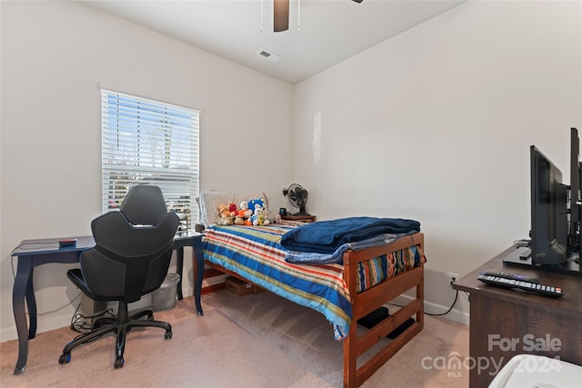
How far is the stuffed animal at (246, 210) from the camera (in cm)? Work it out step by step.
Edges: (244, 200), (244, 219)
Physical size parallel to the image plane ≈ 20.9 cm
Size in pixels = 219 − 200 = 19 px
Focal length ≈ 270 px
Depth = focal length × physical size / size in pixels = 270 × 20.9 / 19 = 297.0 cm
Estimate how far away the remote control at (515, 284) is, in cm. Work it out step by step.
Edges: (477, 277), (563, 294)
Physical size parallel to the image plane ≈ 30.2 cm
Size in pixels = √((563 − 477)² + (294 − 277)²) = 88 px
Depth = focal length × physical size / size in pixels = 270 × 30.2 / 88 = 92.7 cm
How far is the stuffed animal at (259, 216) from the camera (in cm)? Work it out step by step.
Edges: (257, 204), (257, 225)
Physical size parallel to the image plane ≈ 22.6 cm
Size in pixels = 225 − 204 = 21 px
Depth = focal length × physical size / size in pixels = 270 × 22.6 / 21 = 290.6 cm
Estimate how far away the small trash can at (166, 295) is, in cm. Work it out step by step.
Edges: (168, 273), (163, 311)
Physical size parallel to the image plane ≈ 36.1 cm
Size in pixels = √((168 − 163)² + (311 − 273)²) = 38 px
Depth = focal length × physical size / size in pixels = 270 × 36.1 / 38 = 256.5 cm
